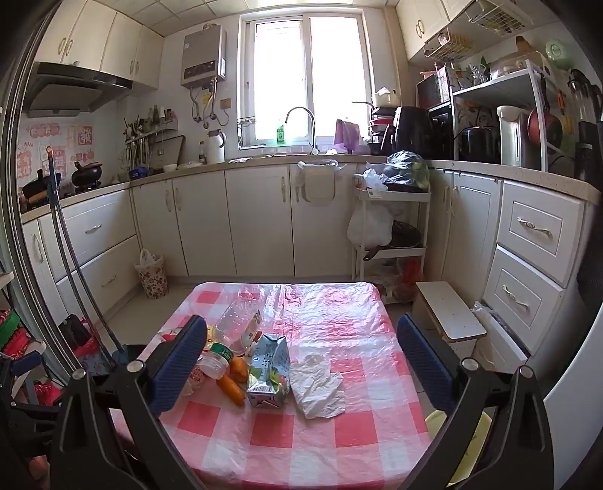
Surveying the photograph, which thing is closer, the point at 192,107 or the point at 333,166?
the point at 333,166

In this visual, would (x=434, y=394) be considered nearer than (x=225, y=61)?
Yes

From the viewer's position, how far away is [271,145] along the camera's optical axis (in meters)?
1.686

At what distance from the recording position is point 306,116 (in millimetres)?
1594

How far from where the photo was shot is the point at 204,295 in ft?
1.895

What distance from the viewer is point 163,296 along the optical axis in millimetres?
1344

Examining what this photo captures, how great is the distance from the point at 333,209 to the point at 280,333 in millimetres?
908

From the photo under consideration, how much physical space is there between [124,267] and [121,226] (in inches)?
10.85

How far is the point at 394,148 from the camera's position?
45.79 inches

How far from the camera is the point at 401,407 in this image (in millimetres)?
258

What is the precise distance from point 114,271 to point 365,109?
2.123 meters

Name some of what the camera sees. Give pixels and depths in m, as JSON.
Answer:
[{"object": "checked counter", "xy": [320, 441], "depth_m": 0.225}, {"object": "crushed carton", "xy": [268, 371], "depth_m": 0.305}]

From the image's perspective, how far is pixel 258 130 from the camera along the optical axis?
5.468 ft

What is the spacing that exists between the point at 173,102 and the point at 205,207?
1.143 metres

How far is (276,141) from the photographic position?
65.20 inches

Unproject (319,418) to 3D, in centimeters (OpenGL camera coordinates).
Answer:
(2.4, -23.0, -26.2)

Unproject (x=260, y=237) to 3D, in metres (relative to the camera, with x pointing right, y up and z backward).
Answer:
(-0.239, 0.088, -1.340)

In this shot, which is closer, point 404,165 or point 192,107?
point 404,165
